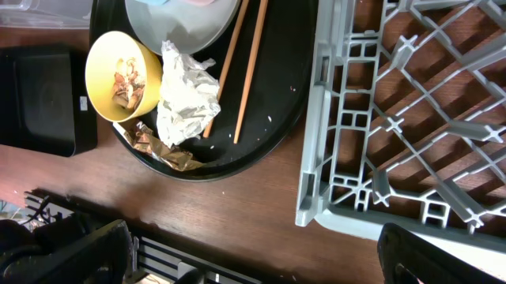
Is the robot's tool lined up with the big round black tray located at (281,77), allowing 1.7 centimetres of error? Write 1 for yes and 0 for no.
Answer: 0
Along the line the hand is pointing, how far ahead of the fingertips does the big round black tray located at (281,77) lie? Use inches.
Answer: 9.0 inches
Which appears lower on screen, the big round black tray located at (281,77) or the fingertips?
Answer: the fingertips
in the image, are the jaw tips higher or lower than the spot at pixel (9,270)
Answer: higher
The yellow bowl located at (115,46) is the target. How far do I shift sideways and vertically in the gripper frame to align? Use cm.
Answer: 19.8 centimetres to the left; 4.3 centimetres up
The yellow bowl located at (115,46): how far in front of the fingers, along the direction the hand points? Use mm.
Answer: 316 millimetres
